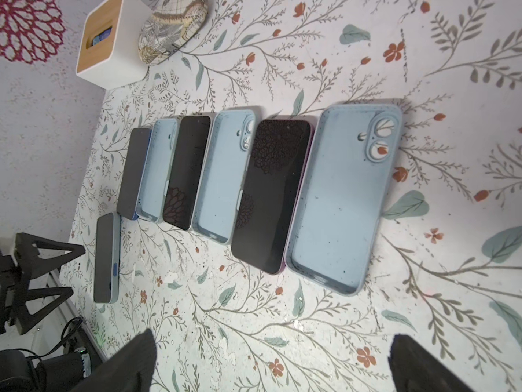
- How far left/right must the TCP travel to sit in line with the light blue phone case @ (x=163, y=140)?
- Probably 17.2 centimeters left.
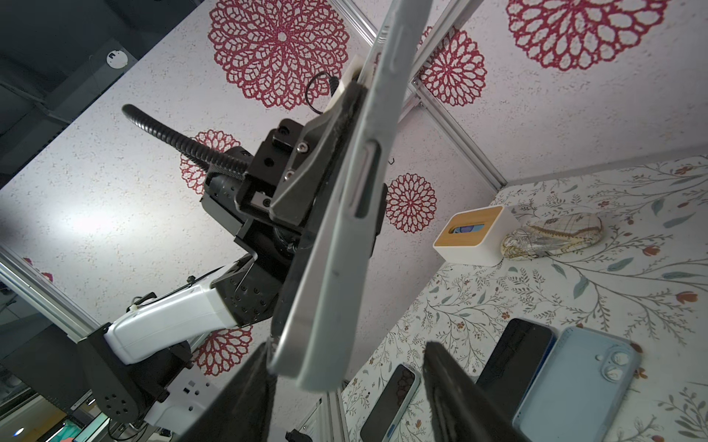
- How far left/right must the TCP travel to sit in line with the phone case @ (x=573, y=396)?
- Probably 25.5 centimeters right.
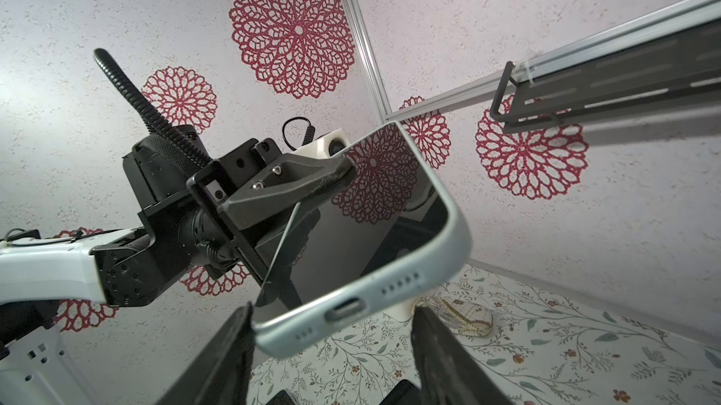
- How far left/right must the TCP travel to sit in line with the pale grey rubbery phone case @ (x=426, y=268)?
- Probably 2.3 centimeters right.
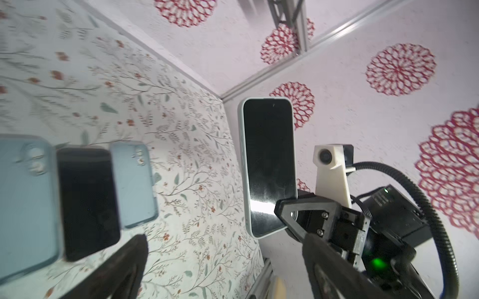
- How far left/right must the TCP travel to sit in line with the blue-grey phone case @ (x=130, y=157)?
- Probably 18.4 centimeters left.
